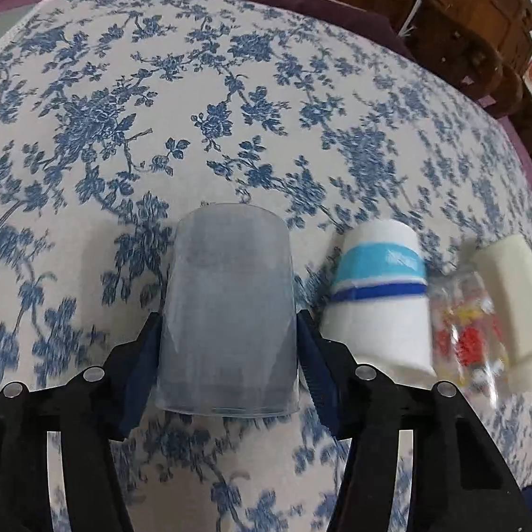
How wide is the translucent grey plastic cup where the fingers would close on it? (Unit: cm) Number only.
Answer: 5.0
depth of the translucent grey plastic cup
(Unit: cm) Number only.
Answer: 9.8
